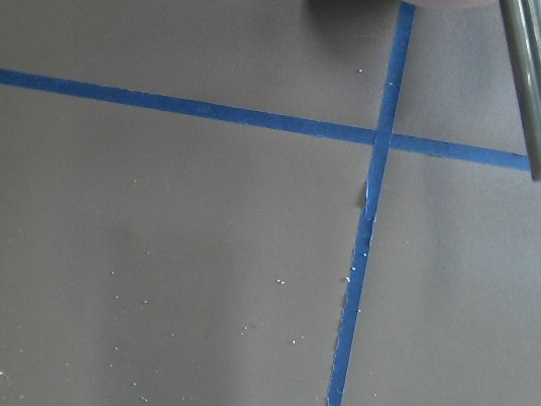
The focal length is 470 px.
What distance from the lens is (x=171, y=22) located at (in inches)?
12.26

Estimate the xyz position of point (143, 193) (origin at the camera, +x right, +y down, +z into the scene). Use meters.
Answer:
(-0.086, -0.006, 0.314)

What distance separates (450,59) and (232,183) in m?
0.164

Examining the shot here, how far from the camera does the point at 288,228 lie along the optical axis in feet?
1.028

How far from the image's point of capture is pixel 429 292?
31.3cm

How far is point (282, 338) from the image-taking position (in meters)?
0.315

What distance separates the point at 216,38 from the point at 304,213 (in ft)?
0.425

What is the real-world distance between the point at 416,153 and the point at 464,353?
139mm

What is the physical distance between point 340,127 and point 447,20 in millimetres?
97

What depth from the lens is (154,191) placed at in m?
0.314

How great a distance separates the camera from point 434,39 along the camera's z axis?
1.016ft

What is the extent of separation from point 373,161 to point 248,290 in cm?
12.0

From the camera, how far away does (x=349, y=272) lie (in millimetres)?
314

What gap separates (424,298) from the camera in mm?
313

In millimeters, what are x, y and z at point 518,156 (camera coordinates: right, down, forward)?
(162, -31, 311)

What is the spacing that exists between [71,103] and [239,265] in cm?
15.8

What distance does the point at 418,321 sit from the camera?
31.4 cm

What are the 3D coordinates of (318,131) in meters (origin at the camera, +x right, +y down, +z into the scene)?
(0.032, -0.047, 0.311)
